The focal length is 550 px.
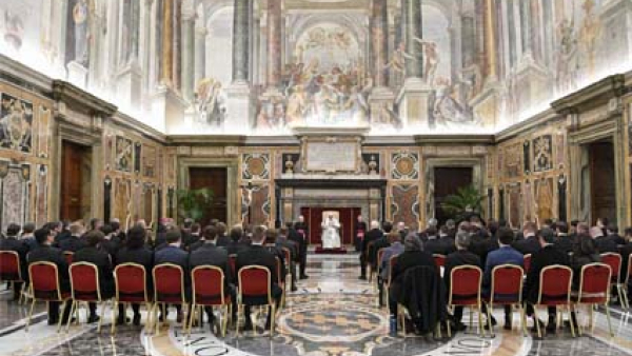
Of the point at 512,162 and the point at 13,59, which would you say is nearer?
the point at 13,59

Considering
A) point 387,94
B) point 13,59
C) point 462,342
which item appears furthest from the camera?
point 387,94

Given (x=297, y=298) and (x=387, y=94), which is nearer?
(x=297, y=298)

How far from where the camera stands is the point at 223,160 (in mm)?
20297

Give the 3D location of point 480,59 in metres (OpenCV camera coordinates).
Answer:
(6.23, -4.48, 20.95)

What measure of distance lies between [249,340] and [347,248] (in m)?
13.5

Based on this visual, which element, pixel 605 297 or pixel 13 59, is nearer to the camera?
pixel 605 297

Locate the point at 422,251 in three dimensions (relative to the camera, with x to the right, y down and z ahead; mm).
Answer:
(1261, 864, 6535)

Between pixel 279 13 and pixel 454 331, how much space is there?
17.7 meters

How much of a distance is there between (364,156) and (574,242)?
1243 centimetres

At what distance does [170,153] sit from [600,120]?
13955 mm

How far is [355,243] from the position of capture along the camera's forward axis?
19.5 metres

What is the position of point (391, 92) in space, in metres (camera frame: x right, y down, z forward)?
(2.90, -3.30, 21.31)

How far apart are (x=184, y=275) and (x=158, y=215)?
12702mm

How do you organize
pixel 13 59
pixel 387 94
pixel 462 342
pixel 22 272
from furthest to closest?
pixel 387 94
pixel 13 59
pixel 22 272
pixel 462 342

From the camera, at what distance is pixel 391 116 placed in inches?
819

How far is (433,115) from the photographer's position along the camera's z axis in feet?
67.2

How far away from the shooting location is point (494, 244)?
7980 millimetres

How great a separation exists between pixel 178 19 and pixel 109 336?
16.6m

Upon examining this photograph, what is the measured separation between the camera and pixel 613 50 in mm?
12023

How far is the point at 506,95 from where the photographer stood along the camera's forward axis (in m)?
19.0

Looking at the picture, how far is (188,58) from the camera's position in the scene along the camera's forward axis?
22047mm

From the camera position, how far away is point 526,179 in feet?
54.8
